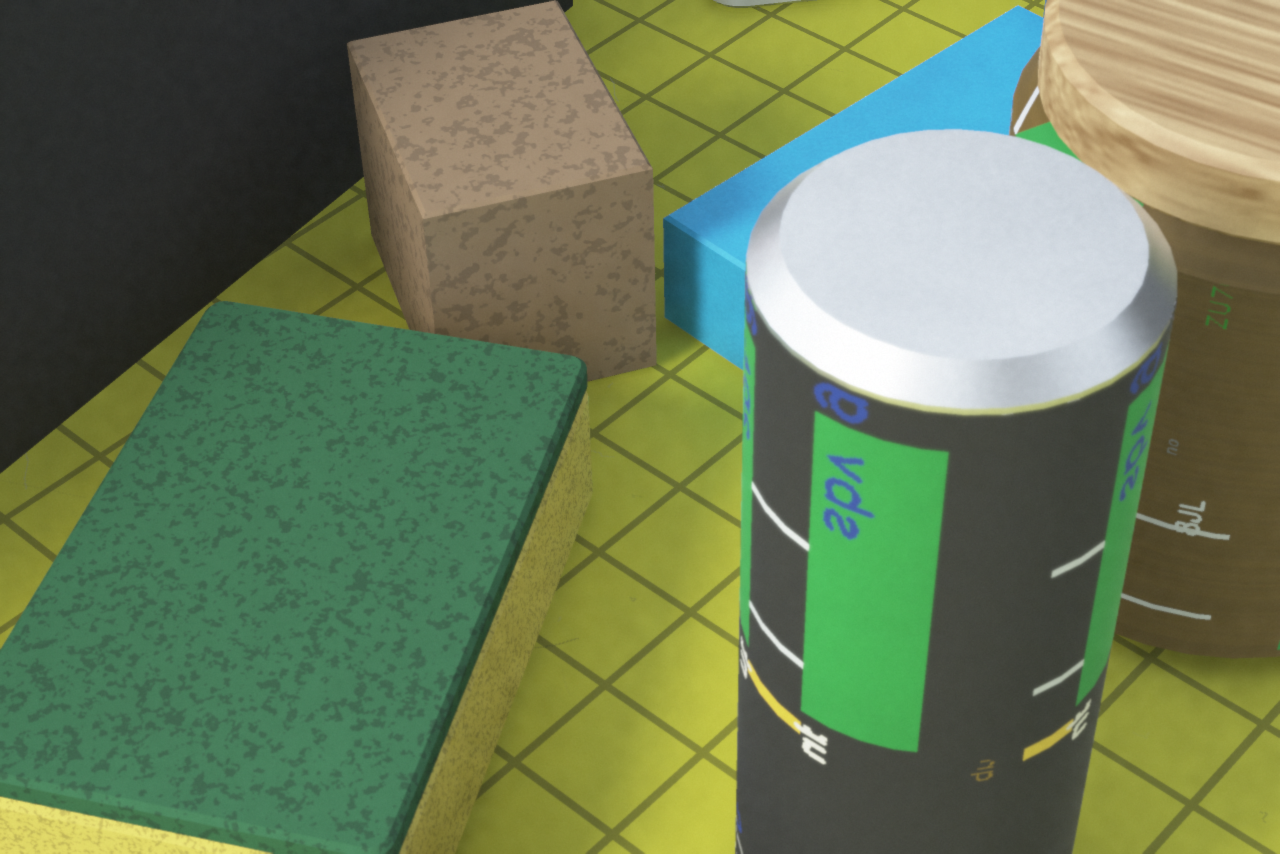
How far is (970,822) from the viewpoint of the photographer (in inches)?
12.44

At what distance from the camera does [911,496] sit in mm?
272

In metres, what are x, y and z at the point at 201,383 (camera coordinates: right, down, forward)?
(-0.079, -0.008, 0.409)

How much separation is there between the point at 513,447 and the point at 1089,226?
0.143 meters

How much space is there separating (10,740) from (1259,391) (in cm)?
20.1

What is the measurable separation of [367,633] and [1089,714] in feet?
0.385

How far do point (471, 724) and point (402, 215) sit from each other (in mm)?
116

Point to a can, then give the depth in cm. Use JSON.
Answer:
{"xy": [938, 492], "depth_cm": 27.1}

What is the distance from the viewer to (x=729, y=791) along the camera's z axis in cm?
38.4

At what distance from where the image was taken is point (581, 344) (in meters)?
0.451

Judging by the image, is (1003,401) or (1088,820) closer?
(1003,401)

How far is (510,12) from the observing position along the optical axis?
46.5 centimetres

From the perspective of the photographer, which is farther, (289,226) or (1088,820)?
(289,226)

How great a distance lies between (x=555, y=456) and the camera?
1.305 feet

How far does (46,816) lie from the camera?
0.349 m

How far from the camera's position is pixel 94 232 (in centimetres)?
44.0

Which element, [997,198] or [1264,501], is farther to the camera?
[1264,501]

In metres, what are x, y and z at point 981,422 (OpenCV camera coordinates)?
(0.040, -0.001, 0.263)
